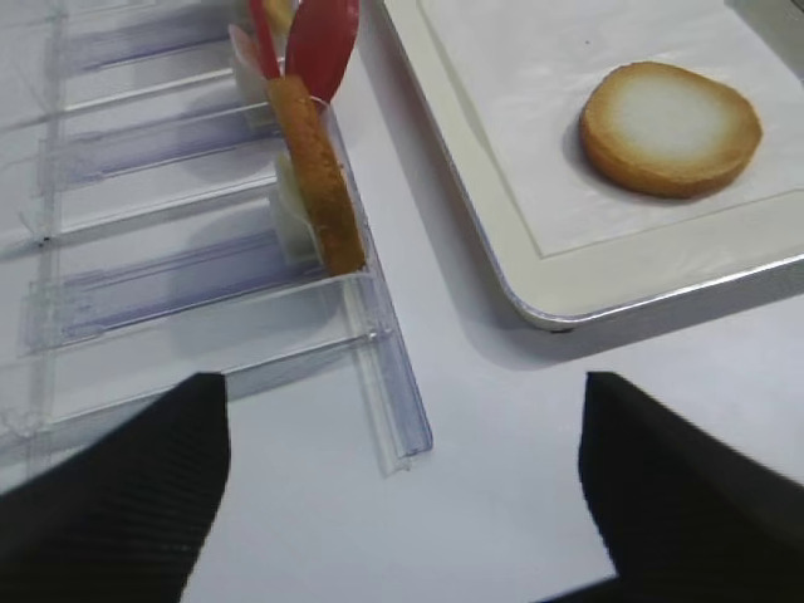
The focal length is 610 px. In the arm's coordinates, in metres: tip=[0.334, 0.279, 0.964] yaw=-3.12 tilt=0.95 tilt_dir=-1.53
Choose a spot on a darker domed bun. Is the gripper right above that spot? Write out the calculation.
Darker domed bun: at (313, 177)
Where the gripper would land: (414, 551)
Offset right in the picture ≈ -0.038 m
Offset up in the picture ≈ 0.129 m
Picture right, in the arm's axes = (cos(yaw), sin(yaw)) = (cos(-3.12), sin(-3.12)) = (-1.000, -0.022)
Picture up, in the arm's axes = (-sin(yaw), cos(yaw)) = (0.022, -1.000)
Move = offset right × picture right + offset up × picture up = -0.038 × (-1.000, -0.022) + 0.129 × (0.022, -1.000) = (0.041, -0.128) m
New position = tip + move = (0.334, 0.279) + (0.041, -0.128) = (0.375, 0.151) m
Distance to move = √(0.041² + (-0.128)²) = 0.134 m
Lined up (within 0.02 m)? 0.134 ≥ 0.02, so no
